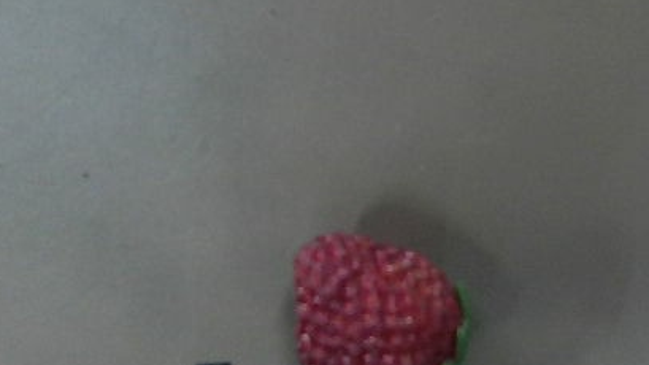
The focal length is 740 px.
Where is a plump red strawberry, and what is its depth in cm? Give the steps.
Position in the image: (380, 311)
Endpoints: (299, 323), (462, 323)
Span in the image = 462 - 299 = 163 px
Actual span ~ 2.9 cm
Depth = focal length * actual span / span in the image = 740 * 2.9 / 163 = 13.2 cm
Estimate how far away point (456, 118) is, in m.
0.144
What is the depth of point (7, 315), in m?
0.156
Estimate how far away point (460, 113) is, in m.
0.143
